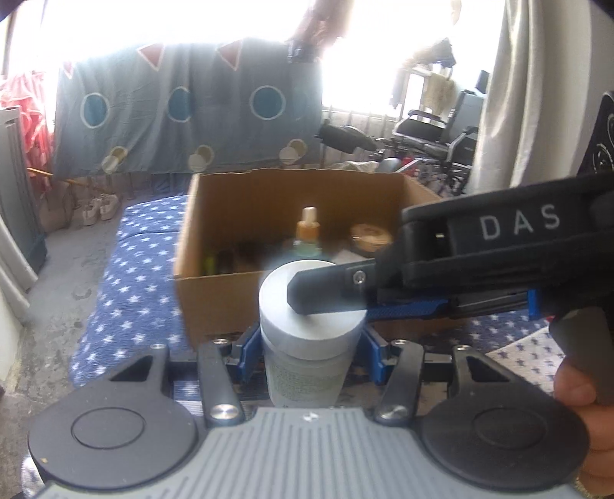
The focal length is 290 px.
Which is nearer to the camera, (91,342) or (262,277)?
(262,277)

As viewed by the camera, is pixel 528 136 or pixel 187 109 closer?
pixel 528 136

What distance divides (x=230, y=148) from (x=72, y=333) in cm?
142.2

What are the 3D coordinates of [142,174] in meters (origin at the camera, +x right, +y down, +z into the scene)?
(-1.131, -0.593, 1.638)

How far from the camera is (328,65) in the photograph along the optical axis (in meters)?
1.606

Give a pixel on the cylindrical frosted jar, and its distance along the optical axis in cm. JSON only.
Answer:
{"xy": [307, 376], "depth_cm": 11.6}

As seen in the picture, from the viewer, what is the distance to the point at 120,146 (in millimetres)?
1415

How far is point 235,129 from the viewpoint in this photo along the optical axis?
5.412ft

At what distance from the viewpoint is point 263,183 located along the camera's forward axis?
0.380 metres

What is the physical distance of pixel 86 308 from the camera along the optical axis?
0.870 m

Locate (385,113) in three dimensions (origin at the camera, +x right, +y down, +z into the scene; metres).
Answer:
(0.590, -1.149, 1.950)

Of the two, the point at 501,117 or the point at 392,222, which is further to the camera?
the point at 501,117

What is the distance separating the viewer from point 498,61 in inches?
31.75

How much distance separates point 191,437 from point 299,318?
2.50 inches

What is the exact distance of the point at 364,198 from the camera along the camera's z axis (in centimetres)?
43.6

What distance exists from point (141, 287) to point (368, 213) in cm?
35.5

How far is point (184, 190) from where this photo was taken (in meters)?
1.803

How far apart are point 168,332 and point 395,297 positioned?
281 millimetres
